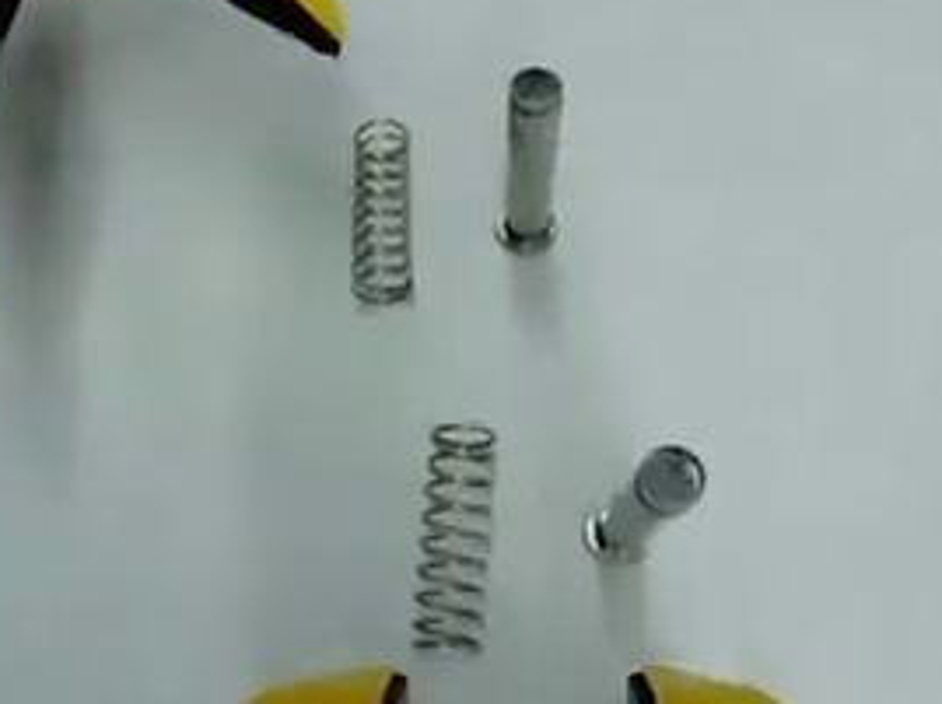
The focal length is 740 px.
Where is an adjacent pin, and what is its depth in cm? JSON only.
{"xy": [639, 499], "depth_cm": 12.3}
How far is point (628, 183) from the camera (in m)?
0.210
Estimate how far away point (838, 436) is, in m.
0.179
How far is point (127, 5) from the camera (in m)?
0.250
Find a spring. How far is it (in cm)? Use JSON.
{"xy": [456, 537], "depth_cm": 17.0}
